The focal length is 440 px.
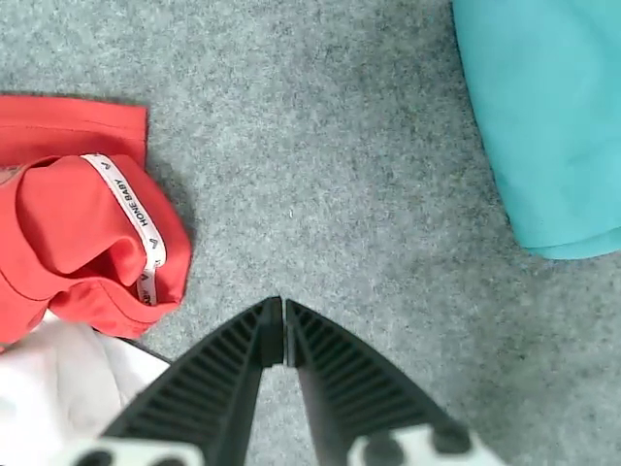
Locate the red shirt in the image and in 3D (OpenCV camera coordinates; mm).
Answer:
(78, 234), at (-105, 0, 200)

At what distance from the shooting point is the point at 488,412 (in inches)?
10.03

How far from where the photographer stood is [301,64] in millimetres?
231

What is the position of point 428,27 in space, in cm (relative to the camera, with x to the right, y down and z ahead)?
(6.1, -10.5, 22.5)

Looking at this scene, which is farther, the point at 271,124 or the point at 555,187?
the point at 271,124

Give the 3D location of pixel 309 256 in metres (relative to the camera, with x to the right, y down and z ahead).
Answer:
(0.000, 0.013, 0.247)

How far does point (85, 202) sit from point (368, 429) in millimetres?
175

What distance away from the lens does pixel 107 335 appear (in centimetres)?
25.7

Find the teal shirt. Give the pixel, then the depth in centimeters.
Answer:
[542, 117], 20.6 centimeters

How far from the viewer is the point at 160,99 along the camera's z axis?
9.37 inches

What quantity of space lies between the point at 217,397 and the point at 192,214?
0.17 meters

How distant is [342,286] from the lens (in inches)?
9.78

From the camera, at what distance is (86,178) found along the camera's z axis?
0.678 ft

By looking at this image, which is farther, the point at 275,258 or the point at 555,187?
the point at 275,258

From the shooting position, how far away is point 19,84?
24.1cm

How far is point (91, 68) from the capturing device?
0.24m

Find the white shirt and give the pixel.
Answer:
[59,387]

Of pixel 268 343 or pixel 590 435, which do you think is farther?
pixel 590 435

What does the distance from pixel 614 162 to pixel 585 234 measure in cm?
3.6
